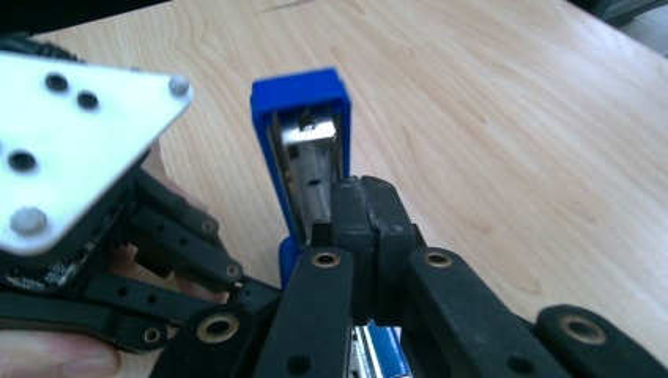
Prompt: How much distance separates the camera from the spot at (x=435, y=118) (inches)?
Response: about 10 inches

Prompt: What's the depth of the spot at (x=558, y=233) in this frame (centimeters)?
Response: about 21 centimeters

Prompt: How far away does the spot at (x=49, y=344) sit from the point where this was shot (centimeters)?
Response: about 11 centimeters

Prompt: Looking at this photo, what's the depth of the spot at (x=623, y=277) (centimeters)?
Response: about 19 centimeters

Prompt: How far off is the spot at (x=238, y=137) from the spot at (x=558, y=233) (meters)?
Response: about 0.22 meters

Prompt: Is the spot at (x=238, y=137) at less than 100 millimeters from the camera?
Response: no

